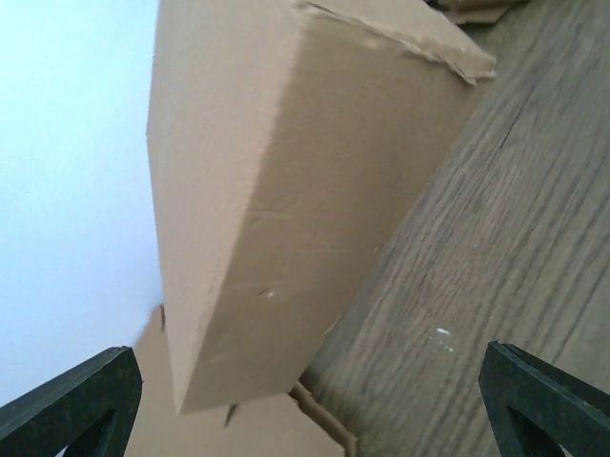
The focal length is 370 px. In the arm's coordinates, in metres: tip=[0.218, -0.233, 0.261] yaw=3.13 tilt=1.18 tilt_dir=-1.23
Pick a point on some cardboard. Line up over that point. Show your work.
Cardboard: pixel (306, 119)
Spot straight below the gripper: (546, 445)
Offset right in the image ≈ 0.021 m (measured parallel to the ground, though from here the point appears left of the landing spot)
Offset up in the image ≈ 0.055 m
Image right, in the arm's axes = (cos(yaw), sin(yaw)) = (cos(3.13), sin(3.13)) = (-1.000, 0.012)
Image up, in the arm's axes = (-sin(yaw), cos(yaw)) = (-0.012, -1.000)
Move = offset right × image right + offset up × image up = 0.021 × (-1.000, 0.012) + 0.055 × (-0.012, -1.000) = (-0.022, -0.055) m
Target = tip + move = (0.218, -0.233) + (-0.022, -0.055) = (0.196, -0.288) m
Distance to move = √((-0.022)² + (-0.055)²) = 0.059 m
Lined up before moving (within 0.02 m)? 0.059 ≥ 0.02, so no
